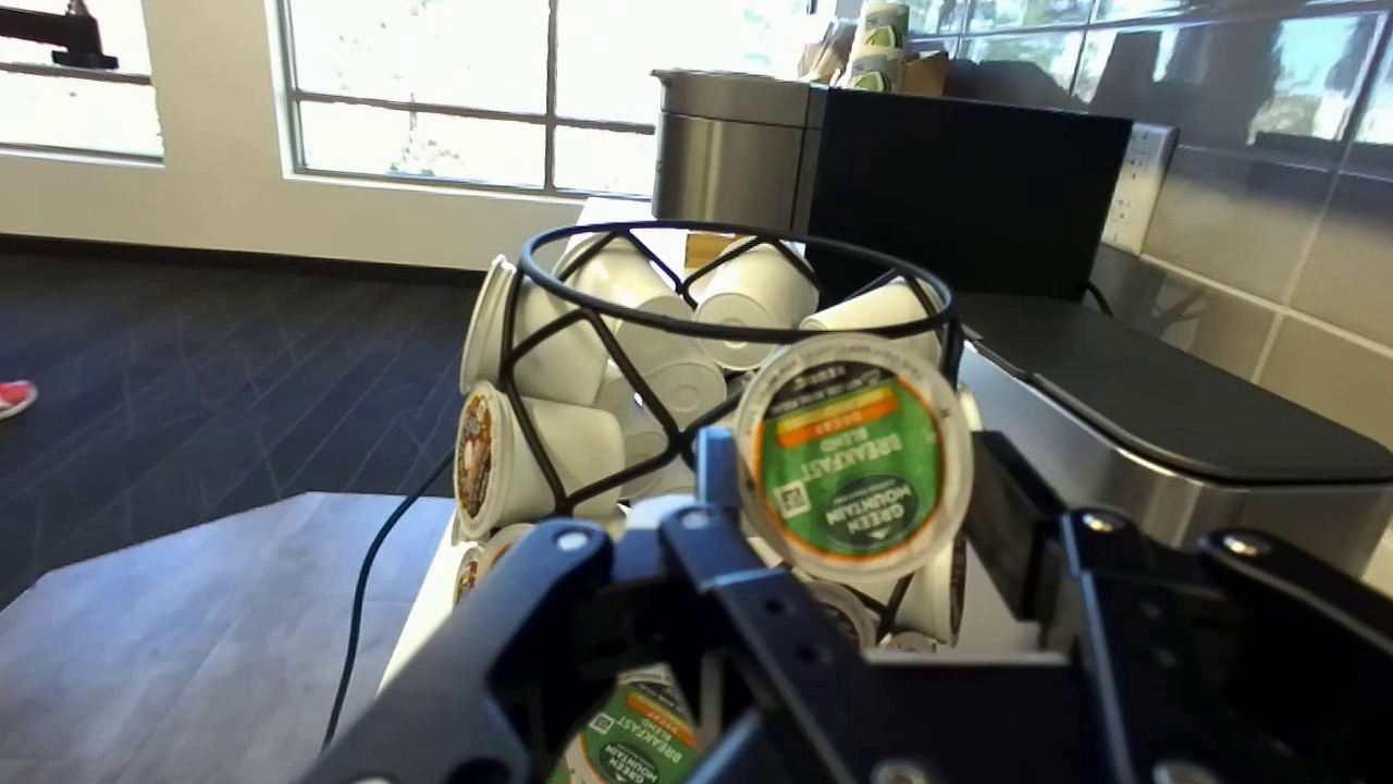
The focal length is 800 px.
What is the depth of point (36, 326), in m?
3.11
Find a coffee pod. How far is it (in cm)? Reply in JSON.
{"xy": [860, 436], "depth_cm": 16.0}
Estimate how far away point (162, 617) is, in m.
1.72
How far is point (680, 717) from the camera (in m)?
0.23
